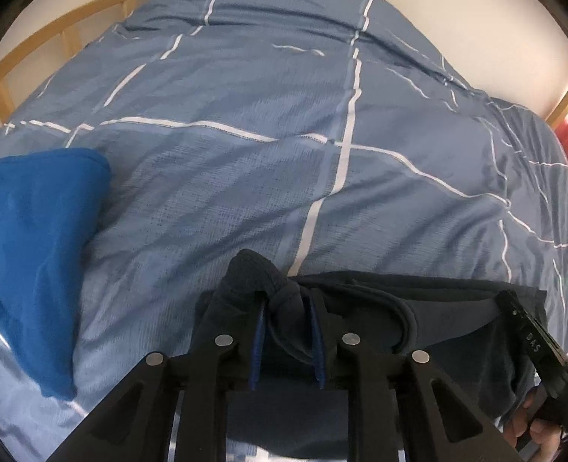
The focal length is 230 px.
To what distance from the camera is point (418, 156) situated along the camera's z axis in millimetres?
223

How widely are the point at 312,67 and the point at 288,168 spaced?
198 mm

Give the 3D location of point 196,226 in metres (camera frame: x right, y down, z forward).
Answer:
(-0.065, -0.004, 0.163)

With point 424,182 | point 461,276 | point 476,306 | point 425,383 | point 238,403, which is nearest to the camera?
point 425,383

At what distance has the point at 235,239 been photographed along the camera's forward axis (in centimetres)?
16.5

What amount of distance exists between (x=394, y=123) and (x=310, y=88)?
105mm

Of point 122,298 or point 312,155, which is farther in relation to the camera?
point 312,155

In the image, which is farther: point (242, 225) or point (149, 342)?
point (242, 225)

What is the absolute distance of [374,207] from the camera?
200 mm

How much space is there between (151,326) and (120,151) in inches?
6.70

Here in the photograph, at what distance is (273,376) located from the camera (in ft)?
0.417

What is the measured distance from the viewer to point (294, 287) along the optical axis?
0.111m

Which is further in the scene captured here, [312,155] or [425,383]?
[312,155]

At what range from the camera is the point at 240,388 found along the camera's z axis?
6.1 cm

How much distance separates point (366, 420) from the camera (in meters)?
0.040

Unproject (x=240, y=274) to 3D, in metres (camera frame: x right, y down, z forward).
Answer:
(-0.022, 0.022, 0.115)

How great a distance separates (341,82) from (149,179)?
0.257m

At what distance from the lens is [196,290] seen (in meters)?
0.145

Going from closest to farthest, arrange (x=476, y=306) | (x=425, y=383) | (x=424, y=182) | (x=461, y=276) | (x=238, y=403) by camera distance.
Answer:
1. (x=425, y=383)
2. (x=238, y=403)
3. (x=476, y=306)
4. (x=461, y=276)
5. (x=424, y=182)

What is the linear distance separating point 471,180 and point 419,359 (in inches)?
12.33

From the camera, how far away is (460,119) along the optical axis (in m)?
0.273

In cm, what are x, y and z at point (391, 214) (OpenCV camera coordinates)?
(10.2, -1.6, 20.1)

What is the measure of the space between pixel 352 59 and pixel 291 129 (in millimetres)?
249
